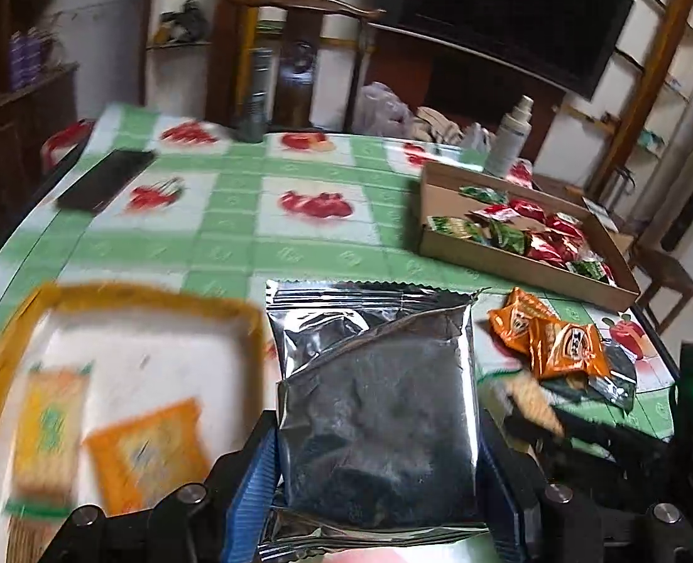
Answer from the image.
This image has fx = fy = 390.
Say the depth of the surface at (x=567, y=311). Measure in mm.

approximately 400 millimeters

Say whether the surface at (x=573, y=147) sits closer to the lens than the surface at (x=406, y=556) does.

no

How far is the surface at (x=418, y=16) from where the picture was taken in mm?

approximately 1248 millimeters

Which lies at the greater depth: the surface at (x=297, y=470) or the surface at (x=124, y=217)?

the surface at (x=124, y=217)

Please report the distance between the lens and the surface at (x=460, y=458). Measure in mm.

approximately 94 millimeters

